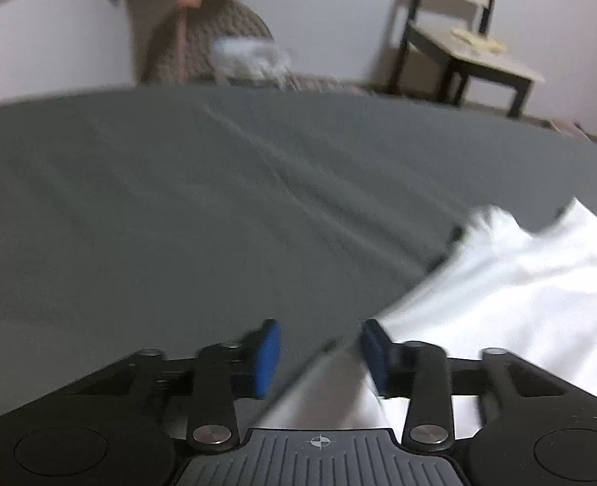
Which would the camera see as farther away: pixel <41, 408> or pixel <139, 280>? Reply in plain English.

Pixel <139, 280> is further.

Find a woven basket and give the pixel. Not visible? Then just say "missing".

<212, 39>

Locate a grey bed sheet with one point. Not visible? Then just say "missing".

<172, 202>

